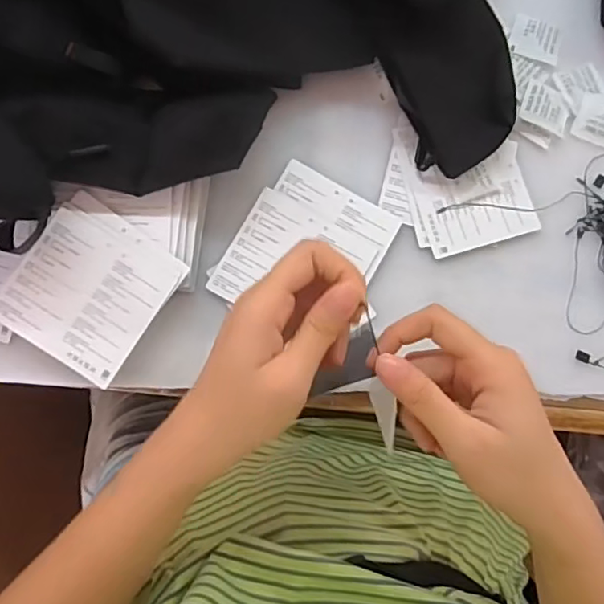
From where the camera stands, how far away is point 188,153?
15.62 inches

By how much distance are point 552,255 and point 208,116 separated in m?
0.28

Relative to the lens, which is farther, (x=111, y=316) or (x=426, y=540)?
(x=111, y=316)

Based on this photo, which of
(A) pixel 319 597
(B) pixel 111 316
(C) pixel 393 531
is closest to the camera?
(A) pixel 319 597

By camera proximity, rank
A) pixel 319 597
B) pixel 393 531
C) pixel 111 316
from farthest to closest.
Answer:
pixel 111 316, pixel 393 531, pixel 319 597

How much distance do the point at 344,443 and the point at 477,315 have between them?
146 mm

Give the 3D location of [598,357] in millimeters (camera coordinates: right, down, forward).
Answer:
(230, 42, 434)

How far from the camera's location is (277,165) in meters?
0.45

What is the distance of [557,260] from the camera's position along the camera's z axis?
17.43 inches

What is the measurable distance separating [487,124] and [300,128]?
0.14m

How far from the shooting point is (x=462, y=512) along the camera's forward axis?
42.4 cm

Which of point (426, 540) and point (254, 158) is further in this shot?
point (254, 158)

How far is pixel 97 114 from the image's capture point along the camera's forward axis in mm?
391

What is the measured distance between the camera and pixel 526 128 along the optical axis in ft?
1.47

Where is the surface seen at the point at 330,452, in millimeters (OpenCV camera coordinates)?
(23, 112, 446)

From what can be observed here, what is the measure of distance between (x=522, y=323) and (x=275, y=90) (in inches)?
10.47

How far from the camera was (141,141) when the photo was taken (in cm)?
40.2

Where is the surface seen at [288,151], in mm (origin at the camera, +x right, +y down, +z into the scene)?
(-9, -118, 450)

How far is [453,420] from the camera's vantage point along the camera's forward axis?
0.923 ft

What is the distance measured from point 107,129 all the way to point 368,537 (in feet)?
1.02

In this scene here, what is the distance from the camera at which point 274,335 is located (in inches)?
11.17

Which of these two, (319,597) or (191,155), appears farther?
(191,155)

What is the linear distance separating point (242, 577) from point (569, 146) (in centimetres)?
39.1
